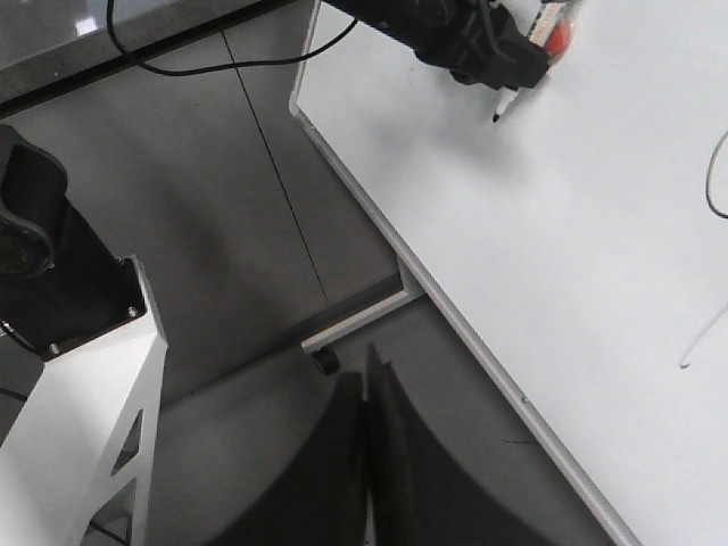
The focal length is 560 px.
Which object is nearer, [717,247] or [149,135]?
[717,247]

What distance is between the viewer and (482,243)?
510 mm

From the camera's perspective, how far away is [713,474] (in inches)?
13.36

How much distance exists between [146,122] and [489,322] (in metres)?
0.62

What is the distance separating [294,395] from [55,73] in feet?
2.72

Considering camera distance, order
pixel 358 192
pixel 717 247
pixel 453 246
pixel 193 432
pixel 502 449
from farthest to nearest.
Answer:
pixel 193 432 > pixel 502 449 > pixel 358 192 > pixel 453 246 > pixel 717 247

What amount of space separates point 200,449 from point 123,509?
0.77 meters

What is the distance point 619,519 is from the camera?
0.40m

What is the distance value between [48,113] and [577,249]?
72.7 centimetres

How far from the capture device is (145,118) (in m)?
0.85

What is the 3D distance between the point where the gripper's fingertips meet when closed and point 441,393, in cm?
115.3

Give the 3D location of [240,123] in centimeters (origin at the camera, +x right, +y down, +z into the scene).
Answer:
(-19.5, -22.2, 91.3)

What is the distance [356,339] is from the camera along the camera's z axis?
1359mm

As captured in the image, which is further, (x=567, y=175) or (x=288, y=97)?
(x=288, y=97)

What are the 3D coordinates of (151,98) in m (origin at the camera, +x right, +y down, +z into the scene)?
(-0.307, -0.238, 0.831)

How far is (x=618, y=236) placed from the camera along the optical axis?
39.2 cm

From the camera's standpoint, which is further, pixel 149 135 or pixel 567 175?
pixel 149 135

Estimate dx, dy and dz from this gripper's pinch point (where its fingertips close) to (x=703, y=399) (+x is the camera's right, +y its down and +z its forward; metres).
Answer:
(0.206, 0.053, 0.227)

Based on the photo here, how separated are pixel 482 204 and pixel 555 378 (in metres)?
0.16

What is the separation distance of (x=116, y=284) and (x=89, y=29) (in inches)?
16.22

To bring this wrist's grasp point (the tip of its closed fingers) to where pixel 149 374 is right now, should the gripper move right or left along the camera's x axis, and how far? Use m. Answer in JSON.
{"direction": "left", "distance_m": 0.188}

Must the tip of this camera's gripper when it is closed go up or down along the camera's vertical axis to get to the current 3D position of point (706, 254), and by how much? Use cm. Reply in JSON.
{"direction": "up", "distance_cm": 3.5}

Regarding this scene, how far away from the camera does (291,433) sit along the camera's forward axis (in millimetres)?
1239

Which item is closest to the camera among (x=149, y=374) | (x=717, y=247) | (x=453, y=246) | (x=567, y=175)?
(x=717, y=247)

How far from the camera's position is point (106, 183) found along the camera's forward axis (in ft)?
2.92

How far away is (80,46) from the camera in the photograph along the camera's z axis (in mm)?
727

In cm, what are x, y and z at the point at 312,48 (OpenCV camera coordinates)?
(-6.8, -30.0, 79.8)
